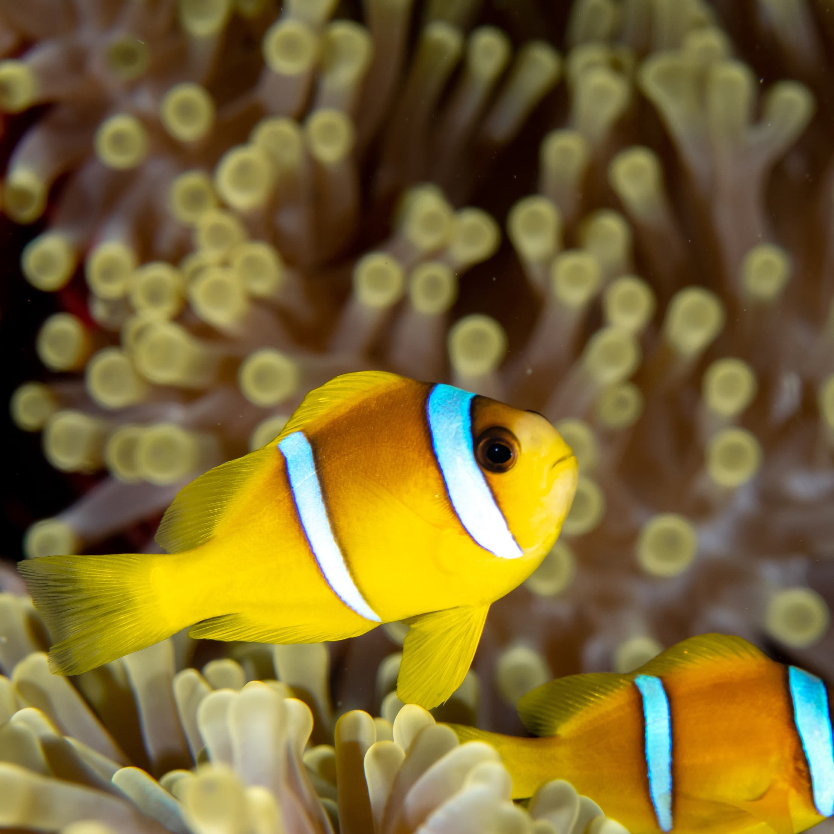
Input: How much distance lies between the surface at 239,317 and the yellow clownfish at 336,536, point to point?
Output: 10.1 centimetres
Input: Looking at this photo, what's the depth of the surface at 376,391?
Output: 23.4 centimetres
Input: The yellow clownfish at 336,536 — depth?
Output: 23.0 centimetres
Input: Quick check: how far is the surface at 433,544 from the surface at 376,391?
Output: 2.5 centimetres
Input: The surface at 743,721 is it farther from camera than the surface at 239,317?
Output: nope
